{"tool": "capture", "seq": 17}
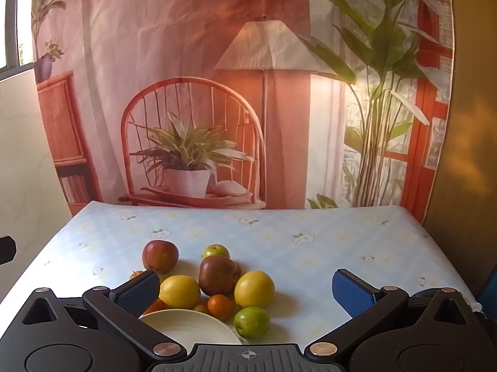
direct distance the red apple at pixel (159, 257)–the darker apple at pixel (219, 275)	12.0 cm
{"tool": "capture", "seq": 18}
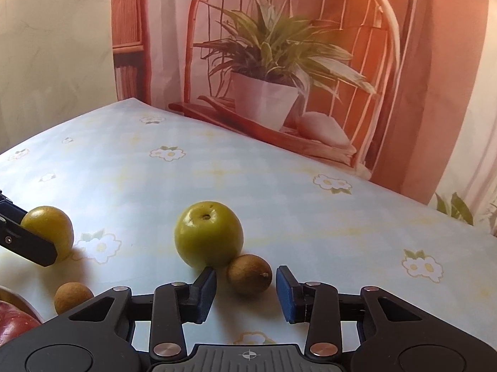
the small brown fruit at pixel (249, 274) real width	2.7 cm
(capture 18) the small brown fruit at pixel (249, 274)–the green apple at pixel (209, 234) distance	3.5 cm
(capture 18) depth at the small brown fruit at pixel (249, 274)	15.8 cm
